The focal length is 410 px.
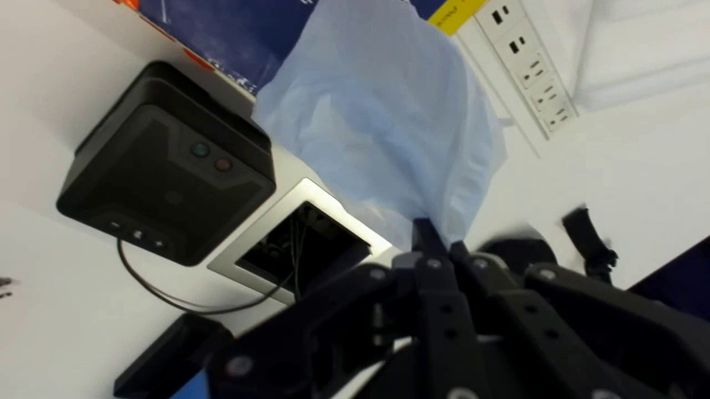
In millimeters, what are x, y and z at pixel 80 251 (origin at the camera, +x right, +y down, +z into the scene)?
(-276, 50, 406)

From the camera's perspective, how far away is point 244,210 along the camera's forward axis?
321mm

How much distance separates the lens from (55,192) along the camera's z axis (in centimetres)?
36.4

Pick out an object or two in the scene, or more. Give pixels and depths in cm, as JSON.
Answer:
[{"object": "paper towel", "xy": [383, 110], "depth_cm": 15.5}]

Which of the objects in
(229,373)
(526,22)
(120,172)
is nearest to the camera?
(229,373)

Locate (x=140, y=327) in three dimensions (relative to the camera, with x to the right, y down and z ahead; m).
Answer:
(-0.259, 0.151, 0.487)

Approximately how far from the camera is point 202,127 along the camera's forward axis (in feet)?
0.935

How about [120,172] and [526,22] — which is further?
[526,22]

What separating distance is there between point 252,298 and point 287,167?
0.191 metres

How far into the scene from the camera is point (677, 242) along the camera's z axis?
27.60 inches

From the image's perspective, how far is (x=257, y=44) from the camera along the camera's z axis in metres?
0.282

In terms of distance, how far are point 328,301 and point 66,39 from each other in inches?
12.29

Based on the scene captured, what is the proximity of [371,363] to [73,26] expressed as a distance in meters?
0.320

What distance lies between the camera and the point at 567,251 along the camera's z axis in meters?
0.634

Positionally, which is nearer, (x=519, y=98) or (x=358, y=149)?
(x=358, y=149)

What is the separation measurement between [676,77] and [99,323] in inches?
28.20

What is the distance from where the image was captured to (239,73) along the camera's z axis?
290 millimetres

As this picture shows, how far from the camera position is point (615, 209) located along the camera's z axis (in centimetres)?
59.6
